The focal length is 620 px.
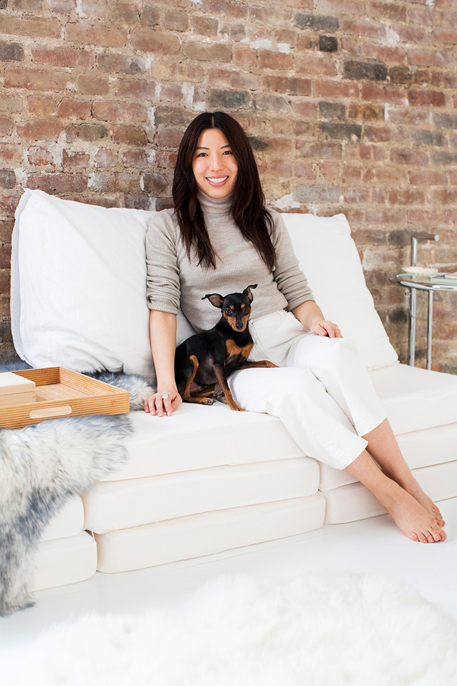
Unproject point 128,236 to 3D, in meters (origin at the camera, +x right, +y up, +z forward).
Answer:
(-0.33, 0.36, 2.06)

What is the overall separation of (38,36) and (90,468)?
1.63 meters

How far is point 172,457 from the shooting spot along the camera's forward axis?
60.3 inches

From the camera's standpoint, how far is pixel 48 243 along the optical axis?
1.90 m

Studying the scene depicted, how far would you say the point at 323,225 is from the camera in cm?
256

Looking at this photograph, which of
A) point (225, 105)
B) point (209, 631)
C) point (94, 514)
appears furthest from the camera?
point (225, 105)

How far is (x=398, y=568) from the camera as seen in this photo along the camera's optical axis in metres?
1.57

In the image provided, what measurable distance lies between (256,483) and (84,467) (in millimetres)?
480

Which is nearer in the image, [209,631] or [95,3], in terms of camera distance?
[209,631]

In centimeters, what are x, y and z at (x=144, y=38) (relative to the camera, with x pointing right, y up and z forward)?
(-32, 118, 239)

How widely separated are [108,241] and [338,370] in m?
0.85

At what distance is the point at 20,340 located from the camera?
6.61ft

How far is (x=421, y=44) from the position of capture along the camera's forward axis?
2.99m

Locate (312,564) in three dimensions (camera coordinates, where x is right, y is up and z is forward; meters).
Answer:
(0.22, -0.57, 1.59)

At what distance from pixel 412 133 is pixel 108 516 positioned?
2.41 meters

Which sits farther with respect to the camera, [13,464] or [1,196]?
[1,196]

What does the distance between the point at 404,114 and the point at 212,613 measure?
8.30 feet

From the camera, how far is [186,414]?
5.61ft

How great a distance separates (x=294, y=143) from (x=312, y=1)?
63cm

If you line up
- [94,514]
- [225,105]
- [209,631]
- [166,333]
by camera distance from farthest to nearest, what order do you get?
[225,105]
[166,333]
[94,514]
[209,631]

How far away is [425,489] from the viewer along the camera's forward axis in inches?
78.0

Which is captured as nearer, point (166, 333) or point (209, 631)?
point (209, 631)

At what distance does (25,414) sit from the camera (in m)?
1.48
